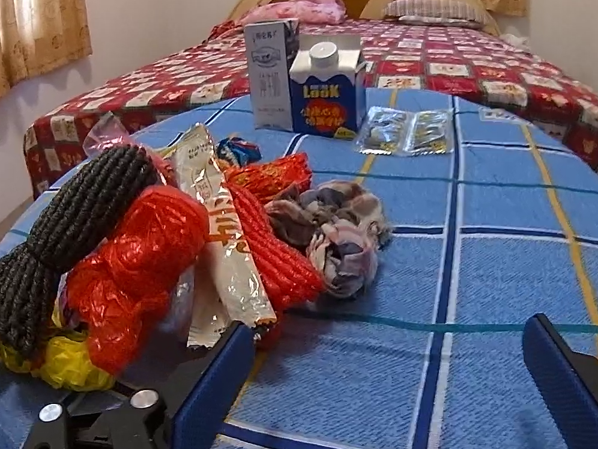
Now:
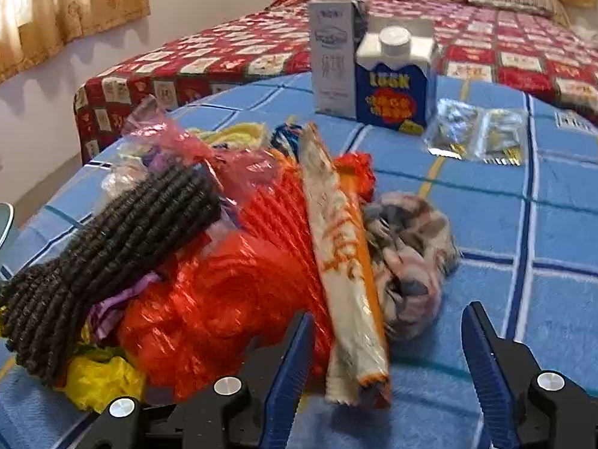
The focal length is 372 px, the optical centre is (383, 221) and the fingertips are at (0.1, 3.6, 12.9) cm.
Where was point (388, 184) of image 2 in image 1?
[324, 179]
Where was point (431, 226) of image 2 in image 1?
[365, 205]
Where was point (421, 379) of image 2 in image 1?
[366, 331]
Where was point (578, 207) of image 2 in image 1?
[503, 183]
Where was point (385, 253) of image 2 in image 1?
[324, 227]
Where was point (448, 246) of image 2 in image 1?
[380, 220]
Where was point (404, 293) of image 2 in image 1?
[341, 255]
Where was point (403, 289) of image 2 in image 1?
[340, 252]
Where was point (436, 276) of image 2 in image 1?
[370, 242]
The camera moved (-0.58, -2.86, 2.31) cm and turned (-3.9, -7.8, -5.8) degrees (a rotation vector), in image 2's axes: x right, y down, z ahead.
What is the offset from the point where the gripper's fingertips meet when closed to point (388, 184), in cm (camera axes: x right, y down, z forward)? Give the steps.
Same point in image 1: (324, 179)
Lens distortion: small
With the camera's turn undone = (324, 179) rotated by (3.9, 7.8, 5.8) degrees = (381, 151)
Parallax in y = 151 - 184 = -33 px
Pixels from centre = 151 - 221 = -70 px
Depth = (focal length × move down - pixels from centre × move ahead) / parallax = (372 × (-2.86) - (-70) × 2.31) / (-33) = (-1063.92 - (-161.7)) / (-33) = -902.22 / (-33) = 27.3 cm
Right of the camera = (x - centre x) × depth / focal length = (388 - 383) × 27.3 / 372 = 0.4 cm
Down from the camera = (y - centre y) × depth / focal length = (184 - 221) × 27.3 / 372 = -2.7 cm
From the fingertips = (right, down, depth) - fingertips = (0.4, -2.7, 27.3) - (0.1, 3.6, 12.9) = (0.3, -6.3, 14.4) cm
If I closed now, would that point be between the fingertips? no
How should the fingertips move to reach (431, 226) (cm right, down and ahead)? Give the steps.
Same point in image 1: (365, 205)
Lens distortion: small
With the camera's turn undone = (365, 205) rotated by (3.9, 7.8, 5.8) degrees = (419, 180)
Parallax in y = 180 - 226 = -46 px
Pixels from centre = 180 - 221 = -41 px
Depth = (focal length × move down - pixels from centre × move ahead) / parallax = (372 × (-2.86) - (-41) × 2.31) / (-46) = (-1063.92 - (-94.71)) / (-46) = -969.21 / (-46) = 21.1 cm
Right of the camera = (x - centre x) × depth / focal length = (431 - 383) × 21.1 / 372 = 2.7 cm
Down from the camera = (y - centre y) × depth / focal length = (226 - 221) × 21.1 / 372 = 0.3 cm
From the fingertips = (right, down, depth) - fingertips = (2.7, 0.3, 21.1) - (0.1, 3.6, 12.9) = (2.6, -3.3, 8.2) cm
If I closed now, would that point be between the fingertips? no
